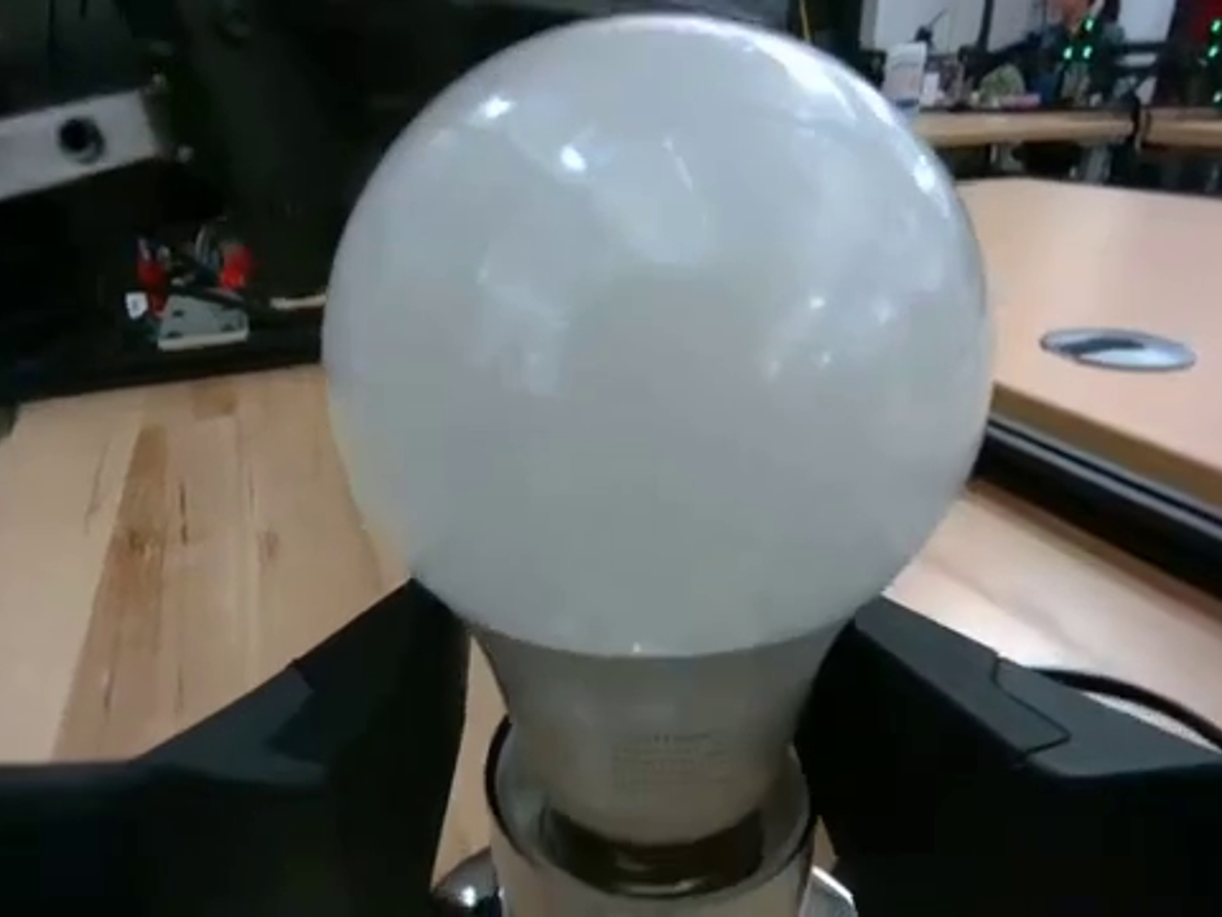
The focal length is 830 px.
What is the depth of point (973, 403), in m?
0.065
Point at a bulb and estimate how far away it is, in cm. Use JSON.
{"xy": [658, 342], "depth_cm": 5.8}
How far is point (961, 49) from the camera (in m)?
2.696
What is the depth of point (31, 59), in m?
0.122
